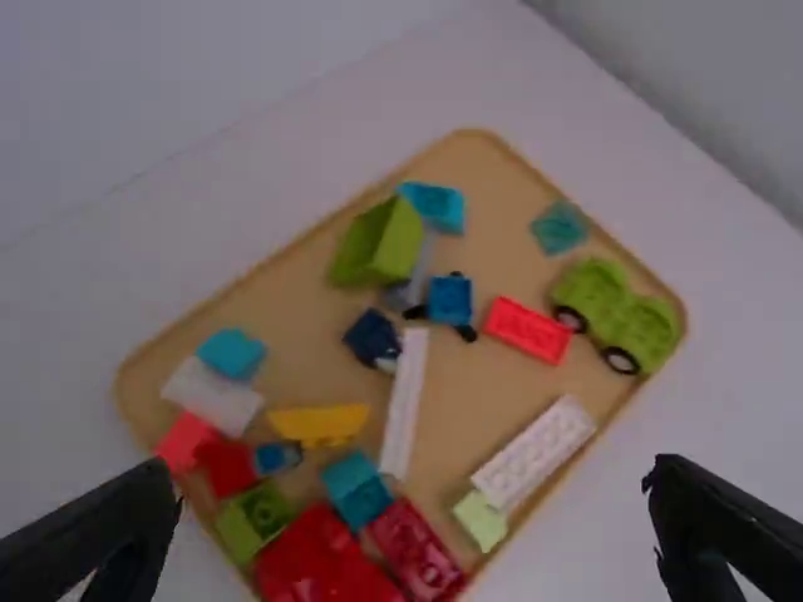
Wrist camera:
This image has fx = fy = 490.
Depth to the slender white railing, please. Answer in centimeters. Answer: about 31.5 centimetres
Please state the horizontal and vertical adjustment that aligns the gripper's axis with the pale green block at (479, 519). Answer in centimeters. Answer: right by 4.1 centimetres and down by 17.9 centimetres
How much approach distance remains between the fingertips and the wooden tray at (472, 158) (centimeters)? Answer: about 39.3 centimetres
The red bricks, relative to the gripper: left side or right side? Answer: left
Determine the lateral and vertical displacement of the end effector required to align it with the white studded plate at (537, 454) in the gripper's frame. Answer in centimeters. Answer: right by 8.7 centimetres and down by 17.0 centimetres
